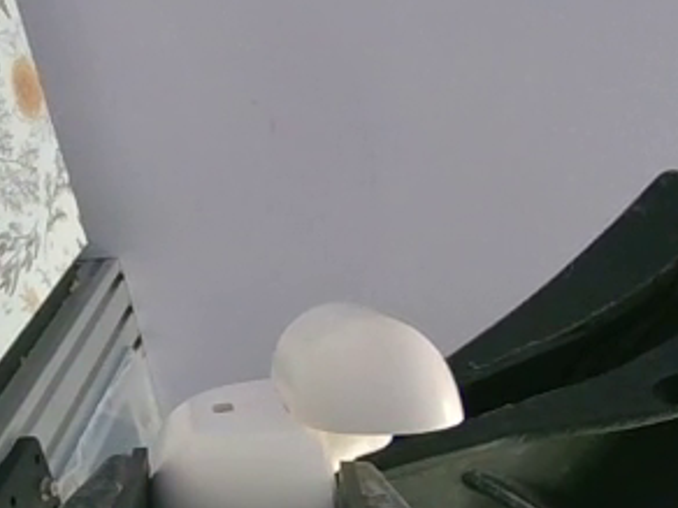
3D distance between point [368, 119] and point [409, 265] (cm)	11.8
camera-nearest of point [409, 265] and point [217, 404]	point [217, 404]
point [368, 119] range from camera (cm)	71.5
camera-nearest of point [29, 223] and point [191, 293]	point [29, 223]
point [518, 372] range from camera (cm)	22.4
